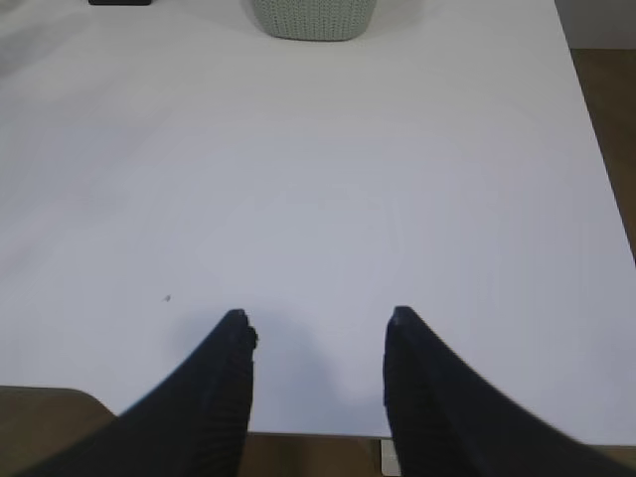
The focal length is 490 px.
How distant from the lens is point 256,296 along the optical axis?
0.398 meters

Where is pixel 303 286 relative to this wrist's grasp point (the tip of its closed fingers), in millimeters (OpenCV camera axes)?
(-12, 30, 281)

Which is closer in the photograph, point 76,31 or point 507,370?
point 507,370

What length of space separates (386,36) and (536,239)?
28.3 cm

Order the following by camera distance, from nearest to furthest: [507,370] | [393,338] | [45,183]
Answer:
[393,338]
[507,370]
[45,183]

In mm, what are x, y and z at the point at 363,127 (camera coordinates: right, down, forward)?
(43, -92, 487)

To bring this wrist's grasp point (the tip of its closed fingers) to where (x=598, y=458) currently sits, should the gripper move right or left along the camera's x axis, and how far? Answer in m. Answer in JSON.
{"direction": "right", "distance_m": 0.037}

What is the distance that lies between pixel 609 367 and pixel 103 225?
42.6cm

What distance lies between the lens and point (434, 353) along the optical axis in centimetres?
9.3

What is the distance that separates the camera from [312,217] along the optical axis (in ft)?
1.429

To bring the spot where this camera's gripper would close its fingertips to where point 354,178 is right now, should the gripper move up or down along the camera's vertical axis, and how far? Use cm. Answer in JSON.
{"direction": "up", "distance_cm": 6.4}

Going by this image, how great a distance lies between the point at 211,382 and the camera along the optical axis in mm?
84

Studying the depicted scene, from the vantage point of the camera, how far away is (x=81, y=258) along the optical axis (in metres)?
0.414

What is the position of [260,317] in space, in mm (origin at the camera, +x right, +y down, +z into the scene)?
(-47, 78, 389)

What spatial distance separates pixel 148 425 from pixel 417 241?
14.53 inches

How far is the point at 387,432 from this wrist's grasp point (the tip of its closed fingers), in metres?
0.265

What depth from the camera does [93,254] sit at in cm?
41.6

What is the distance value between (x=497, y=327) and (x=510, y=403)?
33.2cm

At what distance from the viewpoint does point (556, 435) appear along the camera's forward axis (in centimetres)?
6.8

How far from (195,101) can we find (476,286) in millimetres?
327

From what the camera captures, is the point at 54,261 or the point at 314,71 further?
the point at 314,71

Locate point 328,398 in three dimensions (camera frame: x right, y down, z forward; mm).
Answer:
(6, 132, 359)

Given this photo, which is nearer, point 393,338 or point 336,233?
point 393,338

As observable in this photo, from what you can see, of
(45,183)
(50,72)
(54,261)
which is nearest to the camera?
(54,261)

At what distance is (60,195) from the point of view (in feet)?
1.463

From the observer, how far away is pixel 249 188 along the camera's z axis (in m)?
0.450

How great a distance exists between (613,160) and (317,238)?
4.255 feet
